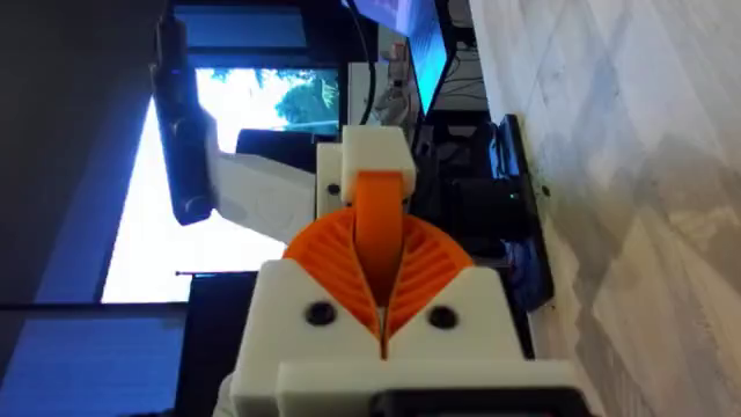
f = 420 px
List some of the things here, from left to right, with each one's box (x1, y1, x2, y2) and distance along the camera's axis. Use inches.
1. bright window: [102, 68, 338, 302], 99.3 in
2. computer monitor: [355, 0, 456, 116], 36.9 in

